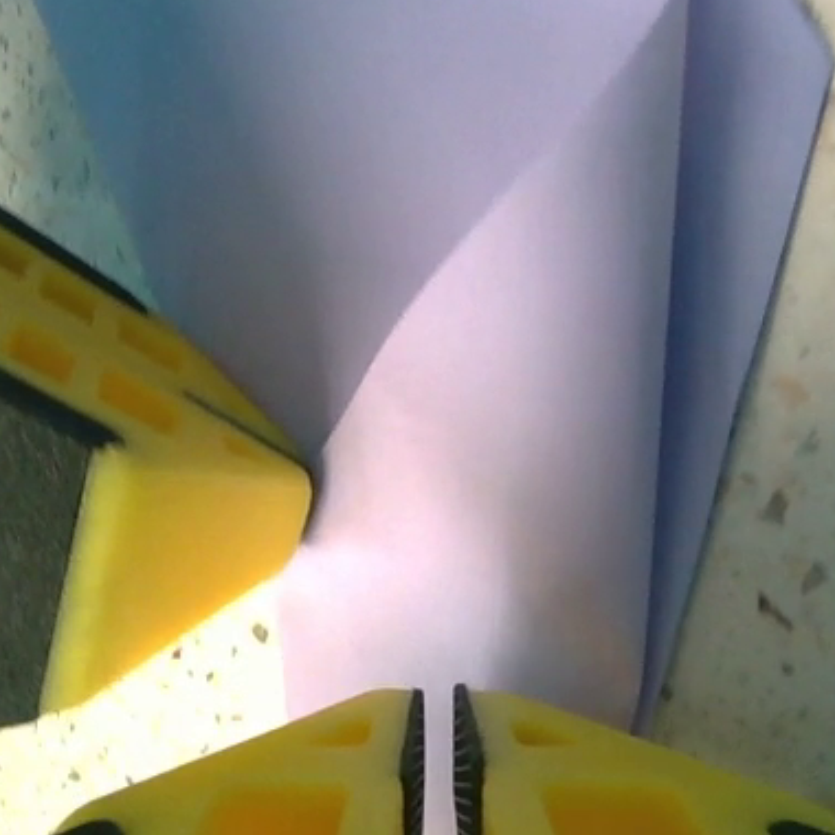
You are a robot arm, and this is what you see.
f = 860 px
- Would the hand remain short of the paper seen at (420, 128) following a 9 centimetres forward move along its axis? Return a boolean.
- false
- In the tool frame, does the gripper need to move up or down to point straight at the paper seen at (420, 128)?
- up
